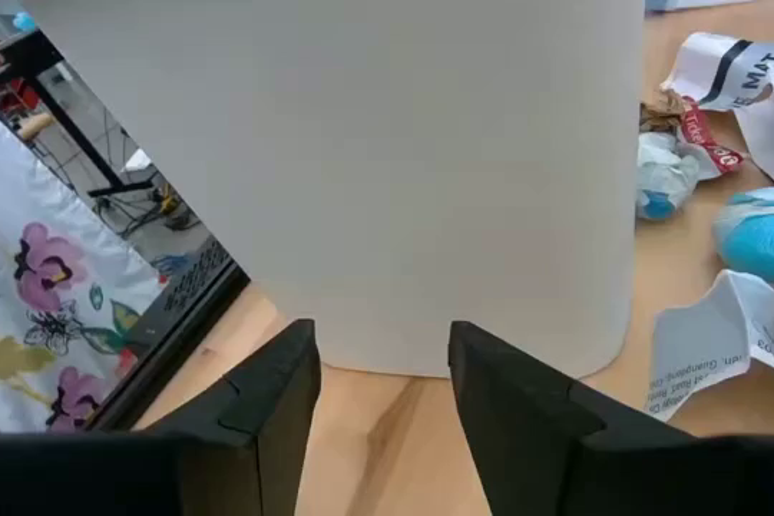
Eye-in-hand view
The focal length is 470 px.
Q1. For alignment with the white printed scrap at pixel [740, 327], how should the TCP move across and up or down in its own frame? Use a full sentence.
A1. Aligning the claw with the white printed scrap at pixel [740, 327] in the tool frame takes 0.153 meters to the right and 0.035 meters down.

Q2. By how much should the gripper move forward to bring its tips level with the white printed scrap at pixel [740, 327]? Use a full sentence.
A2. The forward distance from the fingertips along the tool axis to the white printed scrap at pixel [740, 327] is 0.075 meters.

